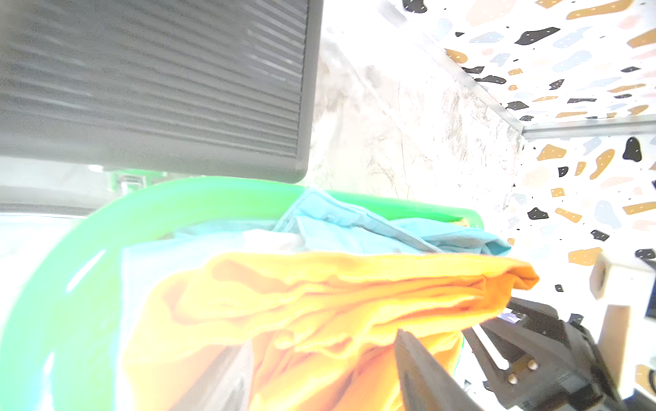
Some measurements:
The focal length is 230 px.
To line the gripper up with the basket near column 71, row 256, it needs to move 8.1cm to the left.
